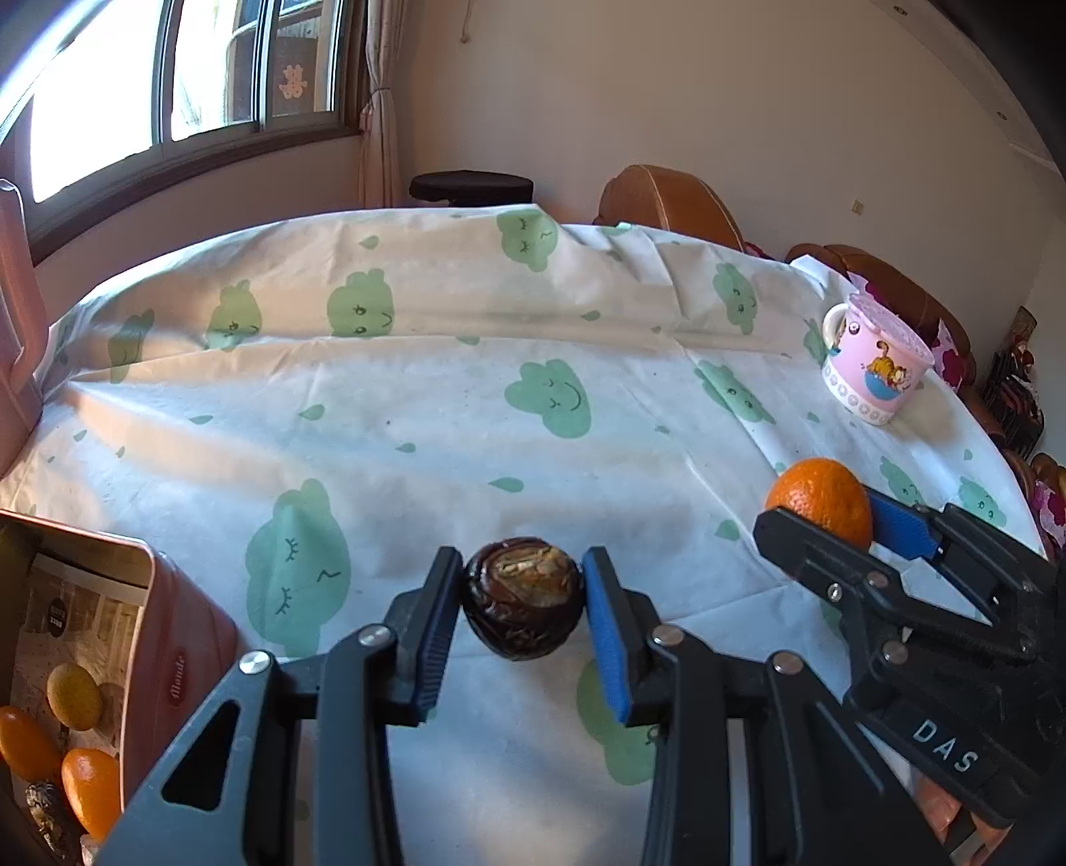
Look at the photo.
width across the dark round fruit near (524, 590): 33 mm
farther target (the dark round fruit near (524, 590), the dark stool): The dark stool
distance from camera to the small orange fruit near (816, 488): 107 mm
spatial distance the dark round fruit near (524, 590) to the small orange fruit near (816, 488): 98 mm
